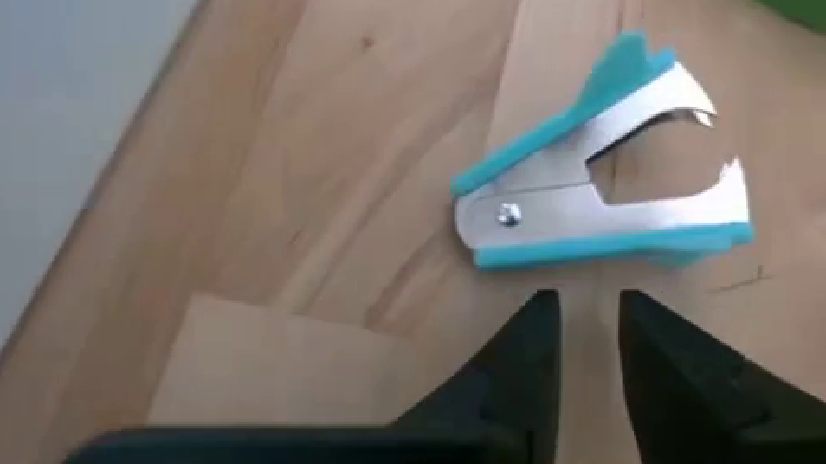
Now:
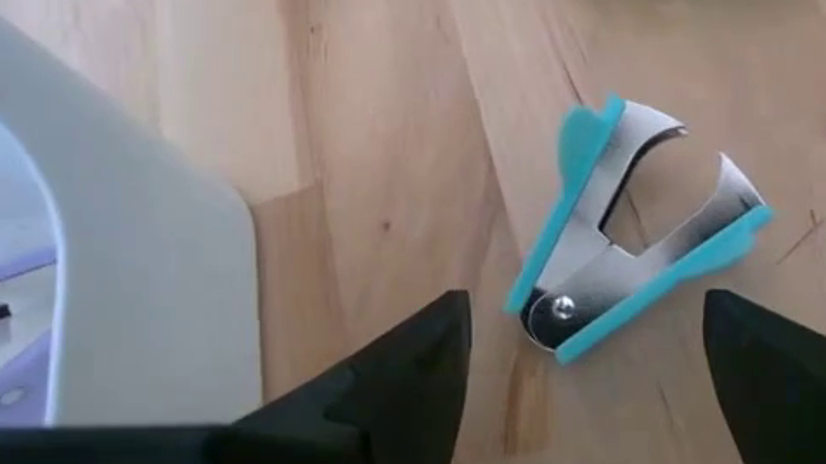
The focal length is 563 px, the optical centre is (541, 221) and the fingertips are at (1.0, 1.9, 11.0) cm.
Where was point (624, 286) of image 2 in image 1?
[580, 227]
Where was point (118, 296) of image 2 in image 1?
out of view
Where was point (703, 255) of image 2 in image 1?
[673, 236]
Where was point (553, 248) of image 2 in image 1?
[532, 153]
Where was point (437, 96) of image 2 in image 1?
out of view
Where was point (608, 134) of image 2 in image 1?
[648, 79]
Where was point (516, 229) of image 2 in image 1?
[495, 122]
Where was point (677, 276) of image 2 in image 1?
[637, 242]
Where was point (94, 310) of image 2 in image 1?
out of view
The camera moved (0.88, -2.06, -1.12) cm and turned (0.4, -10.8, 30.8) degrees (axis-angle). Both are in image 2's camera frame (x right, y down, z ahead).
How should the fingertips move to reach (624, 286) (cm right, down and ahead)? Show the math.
In image 1: (580, 227)
Lens distortion: small
Corrected for the turn = (580, 227) rotated by (-0.4, 10.8, -30.8) degrees = (683, 181)
Disparity in y = 181 - 286 = -105 px
Pixels from centre = 181 - 221 = -40 px
Depth = (focal length * move down - pixels from centre * move ahead) / disparity = (563 * (-2.06) - (-40) * (-1.12)) / (-105) = (-1159.78 - 44.8) / (-105) = -1204.58 / (-105) = 11.5 cm
Right of the camera = (x - centre x) * depth / focal length = (624 - 541) * 11.5 / 563 = 1.7 cm
Down from the camera = (y - centre y) * depth / focal length = (286 - 221) * 11.5 / 563 = 1.3 cm
From the fingertips = (right, down, depth) - fingertips = (1.7, 1.3, 11.5) - (1.0, 1.9, 11.0) = (0.7, -0.6, 0.5) cm
Between the fingers? maybe
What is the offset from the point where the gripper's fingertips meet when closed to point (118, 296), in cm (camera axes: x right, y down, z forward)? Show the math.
In image 1: out of view, so can't triangulate
Depth: about 9.7 cm
Right of the camera = (x - centre x) * depth / focal length = (118 - 541) * 9.7 / 563 = -7.3 cm
Down from the camera = (y - centre y) * depth / focal length = (296 - 221) * 9.7 / 563 = 1.3 cm
From the fingertips = (right, down, depth) - fingertips = (-7.3, 1.3, 9.7) - (1.0, 1.9, 11.0) = (-8.3, -0.6, -1.3) cm
Between the fingers? no
